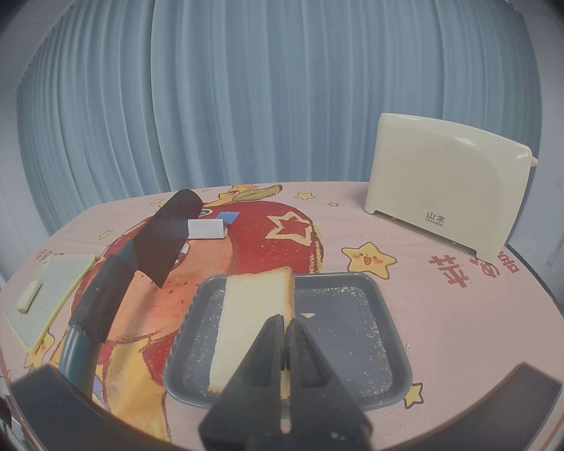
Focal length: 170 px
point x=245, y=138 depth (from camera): 820 mm.
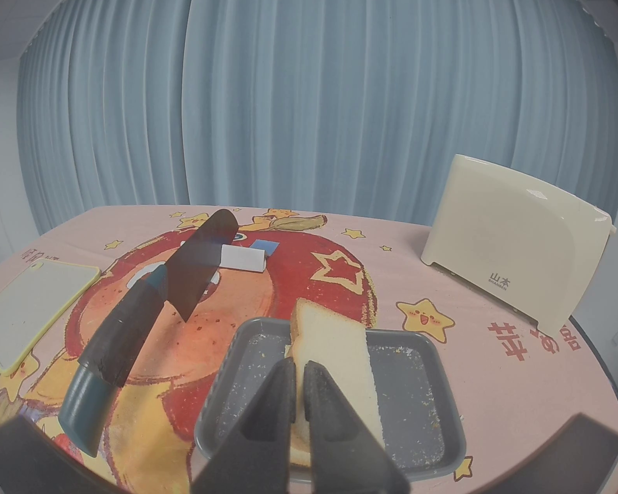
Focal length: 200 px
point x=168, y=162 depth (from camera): 878 mm.
